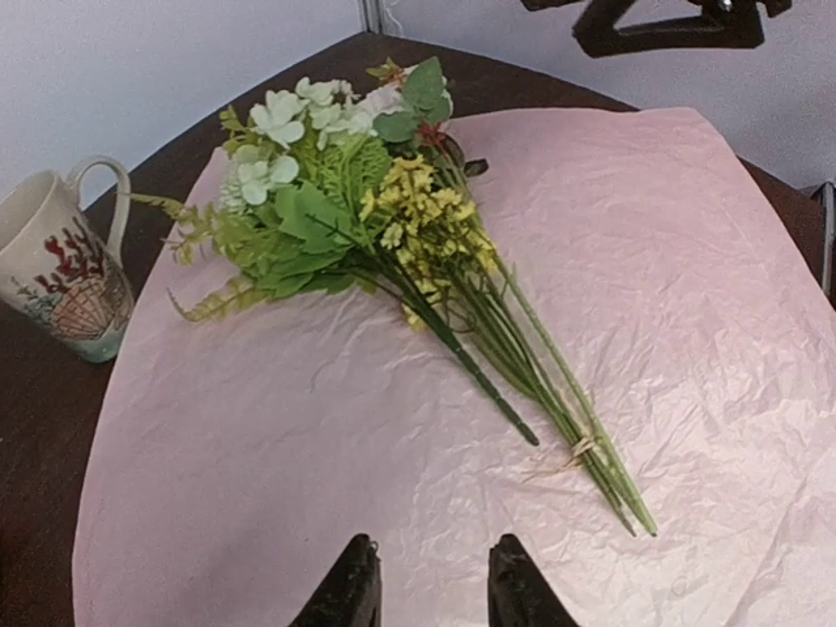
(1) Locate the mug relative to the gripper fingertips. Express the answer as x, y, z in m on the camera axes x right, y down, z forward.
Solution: (-0.244, -0.086, 0.127)
